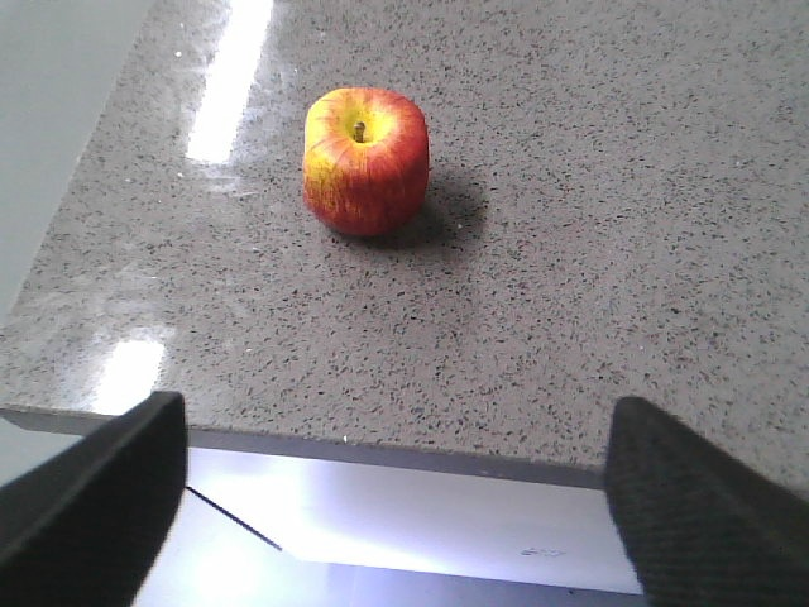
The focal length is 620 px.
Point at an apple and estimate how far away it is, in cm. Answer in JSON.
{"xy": [367, 148], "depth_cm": 29.3}
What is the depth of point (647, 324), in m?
0.316
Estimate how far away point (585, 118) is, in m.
0.387
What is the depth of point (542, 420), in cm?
28.9
